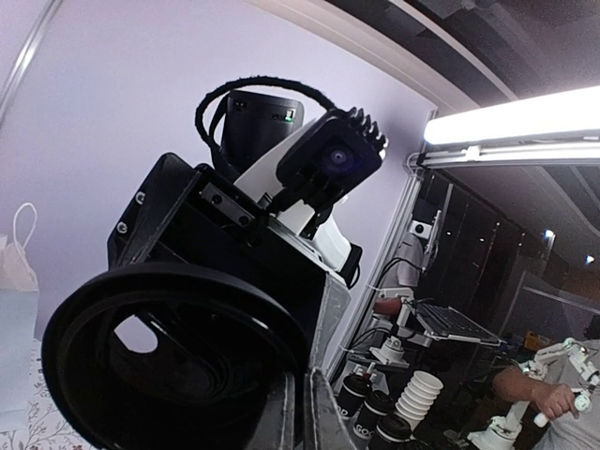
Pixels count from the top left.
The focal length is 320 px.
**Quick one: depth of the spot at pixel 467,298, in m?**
Estimated at 3.633 m.

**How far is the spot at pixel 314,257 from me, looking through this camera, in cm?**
About 18.7 cm from the camera.

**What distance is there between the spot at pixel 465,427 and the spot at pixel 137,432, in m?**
Approximately 2.590 m.

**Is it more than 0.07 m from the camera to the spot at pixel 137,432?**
yes

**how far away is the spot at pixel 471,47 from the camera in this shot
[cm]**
Somewhere near 193.4 cm.

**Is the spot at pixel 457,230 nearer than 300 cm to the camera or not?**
no

